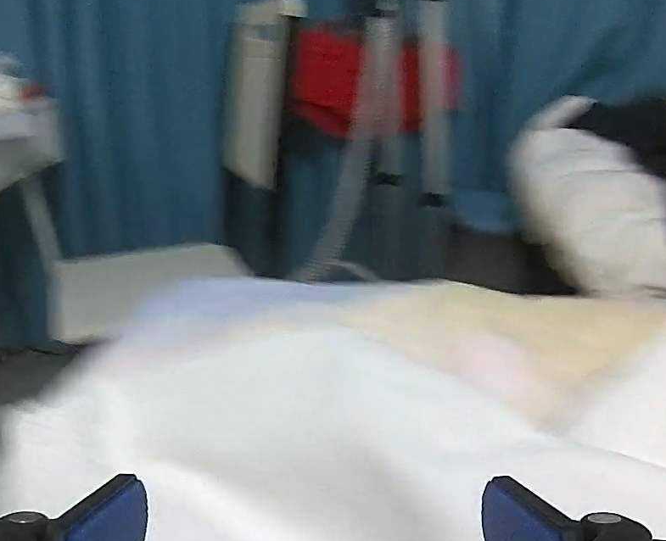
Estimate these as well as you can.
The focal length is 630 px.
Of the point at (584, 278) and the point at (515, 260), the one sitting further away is the point at (515, 260).
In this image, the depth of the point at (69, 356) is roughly 1.81 m.
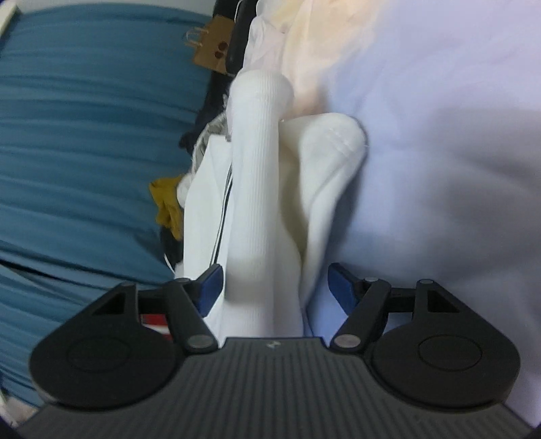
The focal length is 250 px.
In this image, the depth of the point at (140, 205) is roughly 1.26 m.
